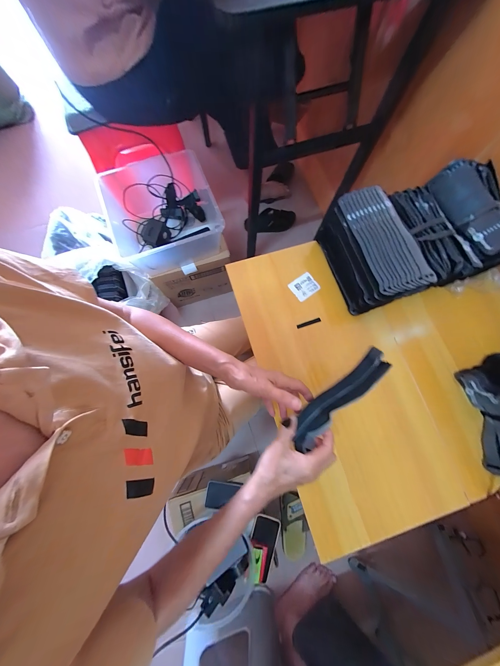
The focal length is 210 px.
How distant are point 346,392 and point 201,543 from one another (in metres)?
0.288

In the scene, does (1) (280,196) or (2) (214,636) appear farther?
(1) (280,196)

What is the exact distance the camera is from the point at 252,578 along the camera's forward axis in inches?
23.34

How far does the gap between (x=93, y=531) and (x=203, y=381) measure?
10.19 inches

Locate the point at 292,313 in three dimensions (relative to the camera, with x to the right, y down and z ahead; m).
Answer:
(0.092, -0.043, 0.466)

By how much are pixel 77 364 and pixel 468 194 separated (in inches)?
27.93

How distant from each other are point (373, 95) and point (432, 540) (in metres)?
1.824

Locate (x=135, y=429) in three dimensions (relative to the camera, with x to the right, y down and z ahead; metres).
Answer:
(-0.120, 0.102, 0.225)

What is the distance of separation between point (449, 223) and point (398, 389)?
0.352 meters

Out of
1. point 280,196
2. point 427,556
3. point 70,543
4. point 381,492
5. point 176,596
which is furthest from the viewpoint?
point 280,196

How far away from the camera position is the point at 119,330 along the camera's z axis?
0.263m

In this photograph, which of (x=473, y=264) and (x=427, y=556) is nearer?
(x=473, y=264)

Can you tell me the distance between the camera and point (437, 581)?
65.0 cm

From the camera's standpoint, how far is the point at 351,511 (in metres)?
0.404

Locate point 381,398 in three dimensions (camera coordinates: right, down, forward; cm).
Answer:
(28.7, 14.3, 46.7)

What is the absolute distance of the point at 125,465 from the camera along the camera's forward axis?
20.5cm

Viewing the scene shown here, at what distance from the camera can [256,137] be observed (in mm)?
708

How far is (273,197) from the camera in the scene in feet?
3.700

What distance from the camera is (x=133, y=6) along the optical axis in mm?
422

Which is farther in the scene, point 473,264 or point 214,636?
point 214,636

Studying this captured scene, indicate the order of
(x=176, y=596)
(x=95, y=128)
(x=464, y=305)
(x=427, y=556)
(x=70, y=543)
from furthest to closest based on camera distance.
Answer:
(x=427, y=556)
(x=95, y=128)
(x=464, y=305)
(x=176, y=596)
(x=70, y=543)

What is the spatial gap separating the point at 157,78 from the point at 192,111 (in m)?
0.128

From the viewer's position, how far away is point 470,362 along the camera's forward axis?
1.470 ft
